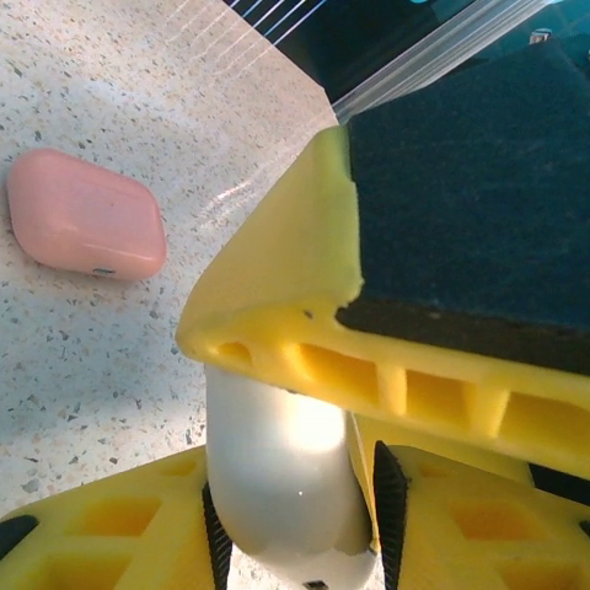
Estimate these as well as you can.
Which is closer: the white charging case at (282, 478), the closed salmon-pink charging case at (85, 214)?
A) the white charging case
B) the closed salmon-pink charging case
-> A
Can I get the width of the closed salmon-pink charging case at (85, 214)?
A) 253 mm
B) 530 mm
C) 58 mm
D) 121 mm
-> C
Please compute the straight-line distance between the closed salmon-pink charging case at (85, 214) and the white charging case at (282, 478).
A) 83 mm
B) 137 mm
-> B
